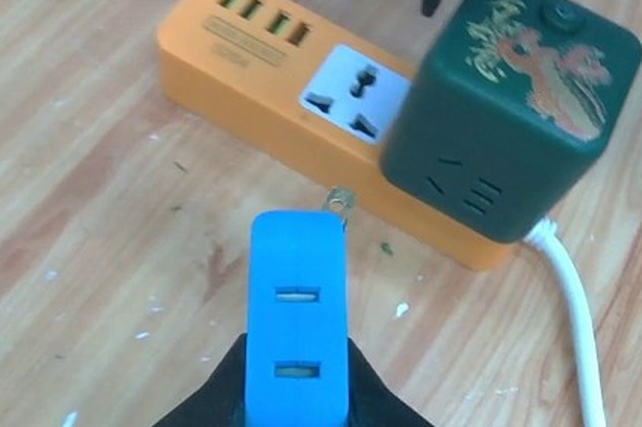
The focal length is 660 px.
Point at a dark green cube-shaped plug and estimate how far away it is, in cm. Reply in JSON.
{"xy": [502, 129], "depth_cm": 18.1}
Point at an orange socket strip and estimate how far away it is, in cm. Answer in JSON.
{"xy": [245, 43], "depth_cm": 24.9}
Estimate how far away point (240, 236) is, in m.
0.252
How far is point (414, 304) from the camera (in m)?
0.251
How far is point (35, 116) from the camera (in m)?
0.260
